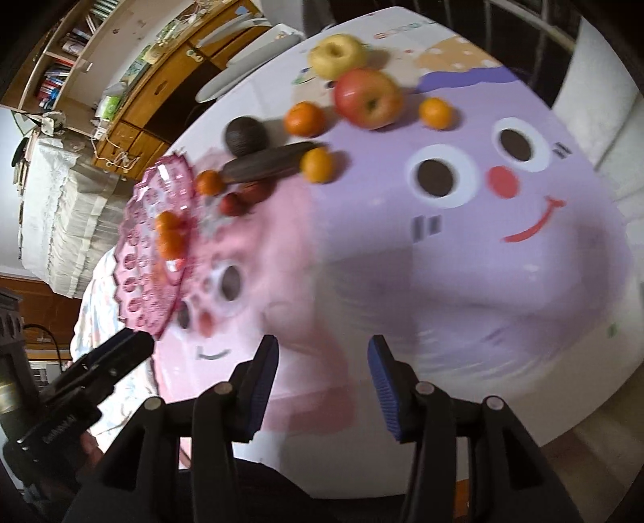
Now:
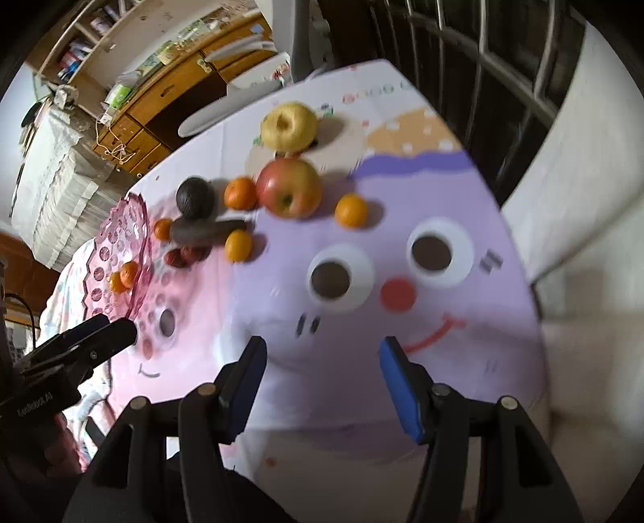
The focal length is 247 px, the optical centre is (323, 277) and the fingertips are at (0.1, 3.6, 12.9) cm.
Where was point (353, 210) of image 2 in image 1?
[440, 111]
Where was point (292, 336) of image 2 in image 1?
[409, 244]
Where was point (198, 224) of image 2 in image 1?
[262, 153]
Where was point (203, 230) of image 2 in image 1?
[273, 155]
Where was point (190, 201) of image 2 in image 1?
[245, 135]
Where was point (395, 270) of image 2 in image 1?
[494, 161]
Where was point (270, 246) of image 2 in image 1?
[356, 160]
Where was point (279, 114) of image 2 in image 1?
[328, 44]
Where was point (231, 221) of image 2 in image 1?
[302, 143]
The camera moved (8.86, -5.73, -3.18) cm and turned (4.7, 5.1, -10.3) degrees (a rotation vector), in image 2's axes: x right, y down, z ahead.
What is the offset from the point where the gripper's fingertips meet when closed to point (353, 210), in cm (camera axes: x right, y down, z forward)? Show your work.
Match in image 1: (440, 111)
Lens distortion: too large to triangulate
Estimated depth ~ 21.9 cm
Right of the camera ~ 2.7 cm
Down from the camera ~ -6.1 cm
From the fingertips = (right, down, depth) - fingertips = (2.7, -6.1, 21.9) - (0.1, 3.6, 12.9) = (2.6, -9.7, 9.0) cm
Between the fingers? no
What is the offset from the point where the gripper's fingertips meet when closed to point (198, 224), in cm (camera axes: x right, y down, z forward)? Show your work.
Match in image 1: (262, 153)
Lens distortion: too large to triangulate
Estimated depth ~ 26.1 cm
Right of the camera ~ -14.9 cm
Down from the camera ~ -6.3 cm
From the fingertips = (right, down, depth) - fingertips = (-14.9, -6.3, 26.1) - (0.1, 3.6, 12.9) = (-15.0, -9.9, 13.2) cm
Between the fingers? no
